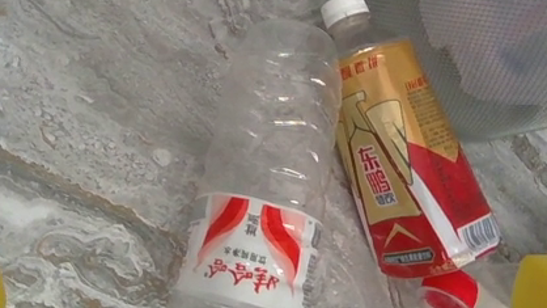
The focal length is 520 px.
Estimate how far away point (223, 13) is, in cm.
34.7
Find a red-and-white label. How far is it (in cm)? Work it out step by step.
Pixel: (253, 254)
Edges: (189, 238), (314, 266)
Apparent size = √((314 - 189)² + (266 - 238)²) = 128 px
Physical size ≈ 6.2 cm
Depth = focal length × physical size / apparent size = 520 × 6.2 / 128 = 25.2 cm
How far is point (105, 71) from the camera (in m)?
0.296
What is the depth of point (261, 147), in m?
0.260
